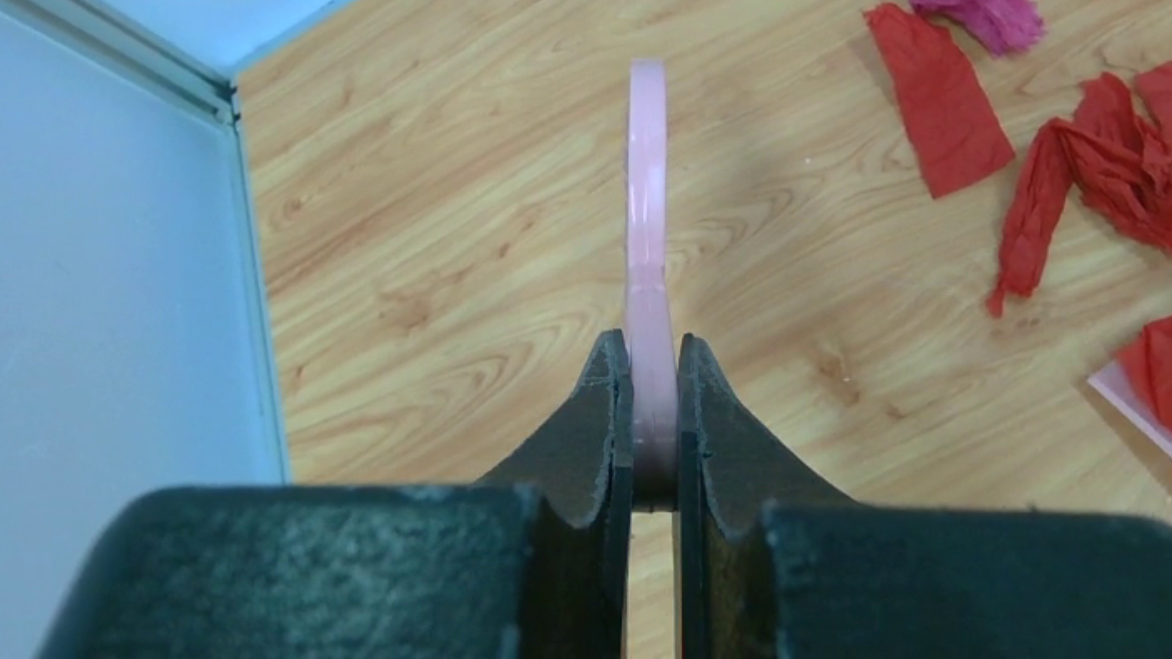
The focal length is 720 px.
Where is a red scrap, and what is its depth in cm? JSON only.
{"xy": [959, 140], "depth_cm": 36.4}
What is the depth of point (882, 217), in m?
0.367
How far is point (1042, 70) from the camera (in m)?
0.362
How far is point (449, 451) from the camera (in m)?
0.408
